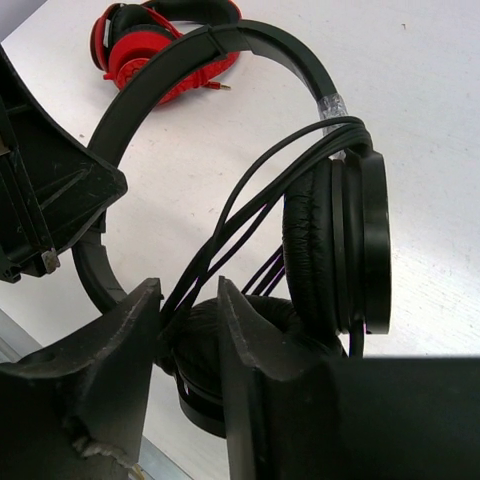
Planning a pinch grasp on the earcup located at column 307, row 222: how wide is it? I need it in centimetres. 1.7 cm
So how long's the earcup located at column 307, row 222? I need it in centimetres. 5.8 cm
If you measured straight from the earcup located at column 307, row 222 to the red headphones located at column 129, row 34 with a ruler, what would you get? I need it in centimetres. 36.6 cm
